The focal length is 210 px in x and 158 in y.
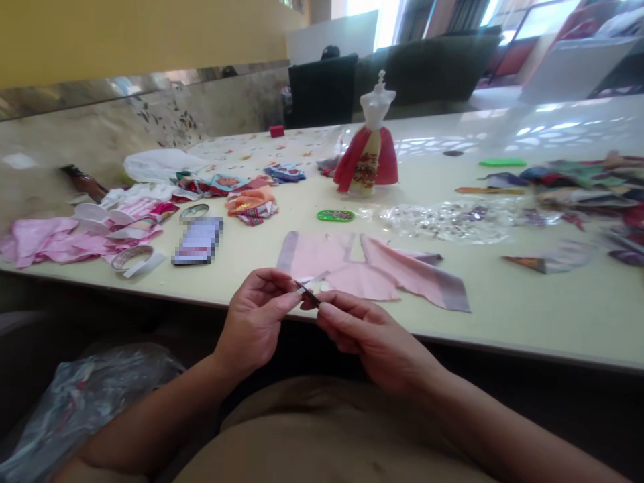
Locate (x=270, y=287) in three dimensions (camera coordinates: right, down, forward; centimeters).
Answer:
(-6.1, 7.1, 23.6)

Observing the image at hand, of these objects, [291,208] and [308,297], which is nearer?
[308,297]

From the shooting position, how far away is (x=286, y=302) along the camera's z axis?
0.199 meters

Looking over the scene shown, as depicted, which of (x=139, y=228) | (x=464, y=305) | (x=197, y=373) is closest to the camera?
(x=197, y=373)

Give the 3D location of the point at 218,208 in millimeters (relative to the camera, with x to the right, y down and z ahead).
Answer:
(-273, -117, 509)

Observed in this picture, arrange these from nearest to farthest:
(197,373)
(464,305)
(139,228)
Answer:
1. (197,373)
2. (464,305)
3. (139,228)

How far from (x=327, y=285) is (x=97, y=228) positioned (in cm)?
58.5

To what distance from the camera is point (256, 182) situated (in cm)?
56.3

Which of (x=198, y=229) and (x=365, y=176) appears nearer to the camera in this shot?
(x=198, y=229)

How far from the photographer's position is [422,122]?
1.370 meters

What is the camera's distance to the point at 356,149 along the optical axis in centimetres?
46.0

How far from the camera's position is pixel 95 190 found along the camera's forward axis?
53.9 cm

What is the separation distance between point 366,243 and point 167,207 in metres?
0.518

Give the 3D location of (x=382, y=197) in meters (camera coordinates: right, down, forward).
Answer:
(0.134, -0.137, 0.536)

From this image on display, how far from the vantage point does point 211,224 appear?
45.1 cm

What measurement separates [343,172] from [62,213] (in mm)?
833

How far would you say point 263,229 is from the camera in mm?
444

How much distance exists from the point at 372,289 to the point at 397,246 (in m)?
0.123

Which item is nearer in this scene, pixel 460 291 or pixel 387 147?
pixel 460 291

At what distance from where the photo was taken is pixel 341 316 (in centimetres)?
20.5

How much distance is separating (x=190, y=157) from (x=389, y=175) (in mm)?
804

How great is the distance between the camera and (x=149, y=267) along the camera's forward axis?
0.347 m

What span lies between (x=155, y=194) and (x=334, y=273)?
623 mm
